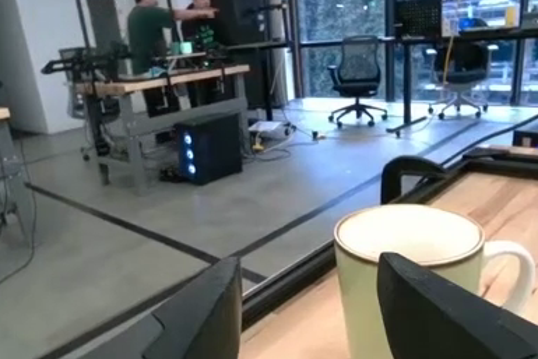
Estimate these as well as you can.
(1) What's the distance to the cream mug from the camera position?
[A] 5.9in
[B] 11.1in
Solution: [B]
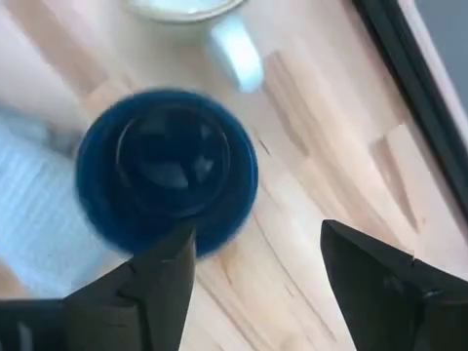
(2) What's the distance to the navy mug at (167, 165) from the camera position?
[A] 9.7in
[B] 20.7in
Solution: [A]
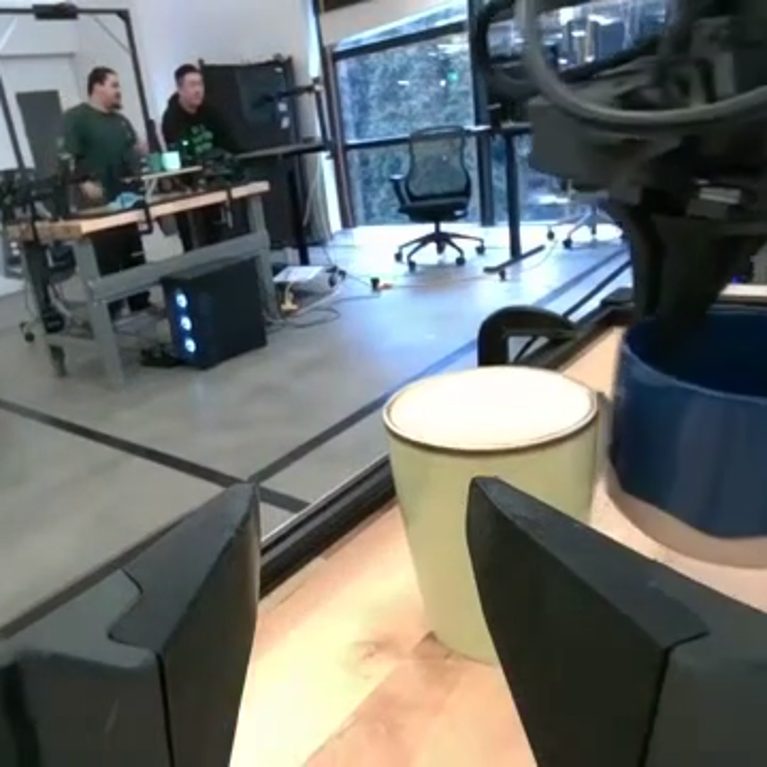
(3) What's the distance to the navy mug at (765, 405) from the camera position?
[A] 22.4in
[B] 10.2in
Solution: [B]
